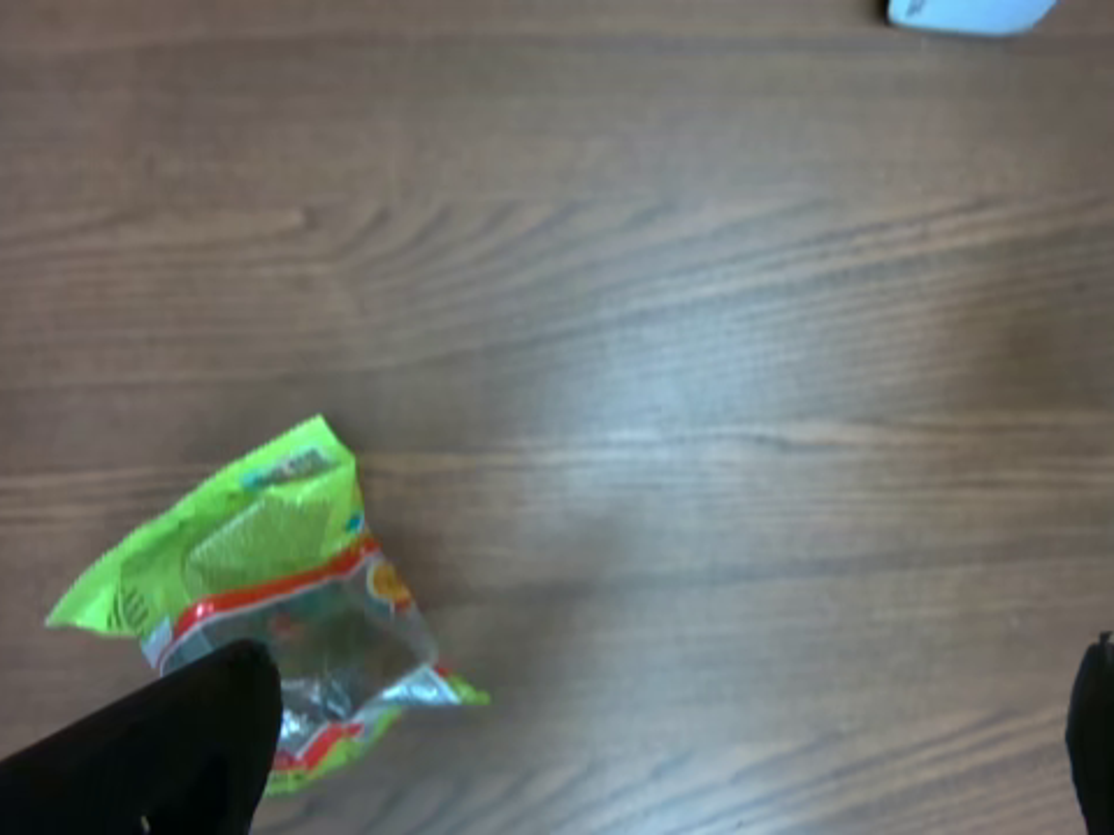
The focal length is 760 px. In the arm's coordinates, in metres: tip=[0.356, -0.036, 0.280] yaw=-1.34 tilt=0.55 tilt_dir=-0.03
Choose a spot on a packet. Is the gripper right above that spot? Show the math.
Packet: pixel (256, 564)
Going straight down, the gripper lands at: (572, 527)
Gap right in the picture ≈ -0.132 m
Gap up in the picture ≈ -0.012 m
Picture right, in the arm's axes = (cos(yaw), sin(yaw)) = (cos(-1.34), sin(-1.34)) = (0.229, -0.973)
Picture up, in the arm's axes = (-sin(yaw), cos(yaw)) = (0.973, 0.229)
Move = gap right * picture right + gap up * picture up = -0.132 * (0.229, -0.973) + (-0.012) * (0.973, 0.229) = (-0.042, 0.126) m
Target = tip + move = (0.356, -0.036) + (-0.042, 0.126) = (0.314, 0.090) m
Distance to move = sqrt((-0.042)^2 + 0.126^2) = 0.133 m
Lined up (within 0.02 m)? 0.133 >= 0.02, so no
